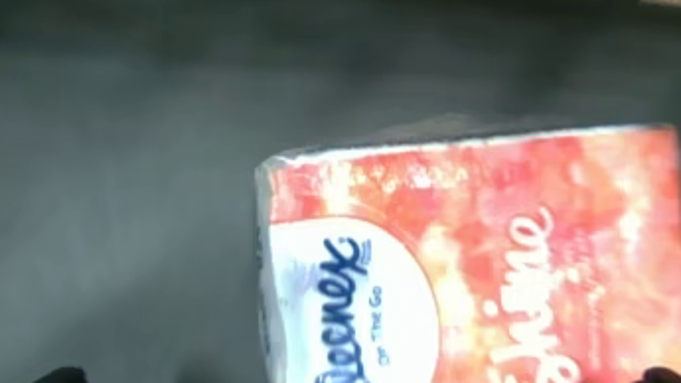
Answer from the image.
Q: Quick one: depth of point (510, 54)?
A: approx. 0.132 meters
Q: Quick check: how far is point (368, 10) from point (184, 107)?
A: approx. 0.041 meters
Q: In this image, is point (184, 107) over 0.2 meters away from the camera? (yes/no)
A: no
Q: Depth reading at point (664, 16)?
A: approx. 0.125 meters
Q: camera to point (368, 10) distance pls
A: approx. 0.126 meters
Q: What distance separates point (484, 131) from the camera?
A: approx. 0.133 meters
